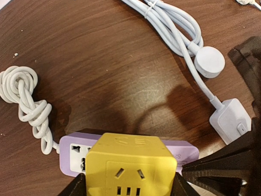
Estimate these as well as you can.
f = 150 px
Is the purple socket strip near [72, 151] still farther away than 7 cm along the line the tool tip is pointing? (Y/N) -> N
Can you tell me how I should move the hand, sideways, vertically and forward or back, to get to the yellow cube plug near [129, 169]? Give it in centimetres. Count right and up and forward as positive. -> 0.1, 1.6, -0.2
What tool-frame translation puts the tip on the white power strip near [231, 120]? Give it in centimetres. Count right and up and forward as positive. -> 12.4, 1.2, 6.3
